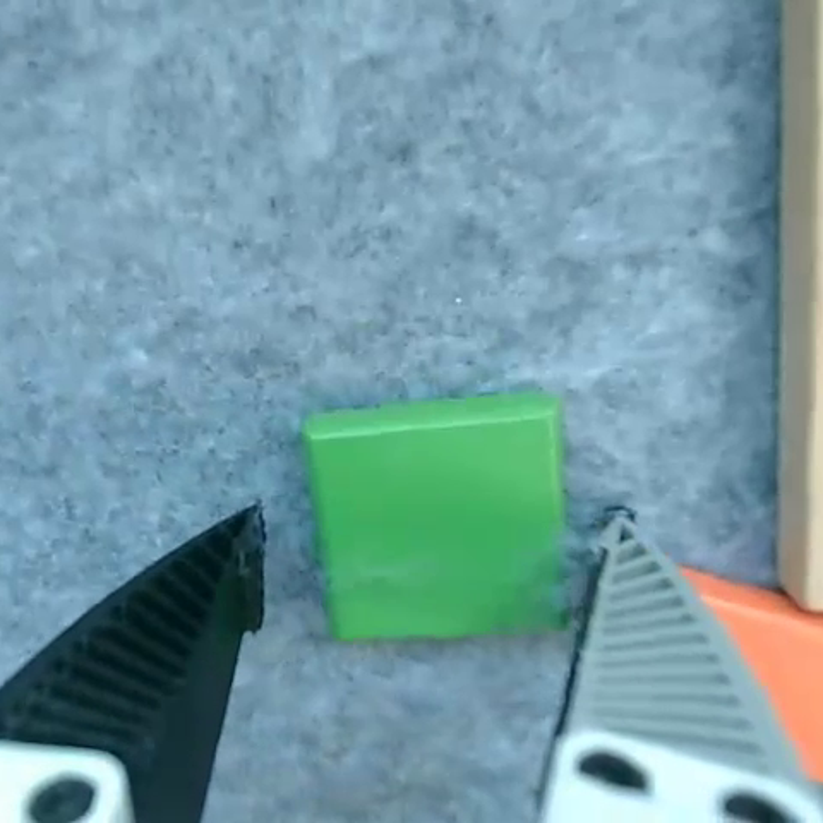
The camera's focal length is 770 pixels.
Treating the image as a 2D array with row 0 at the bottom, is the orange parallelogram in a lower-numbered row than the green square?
Yes

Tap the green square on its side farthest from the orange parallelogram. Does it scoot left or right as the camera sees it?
Right

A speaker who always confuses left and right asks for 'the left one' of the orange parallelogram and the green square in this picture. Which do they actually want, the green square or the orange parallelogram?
The orange parallelogram

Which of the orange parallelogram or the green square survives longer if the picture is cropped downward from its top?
The orange parallelogram

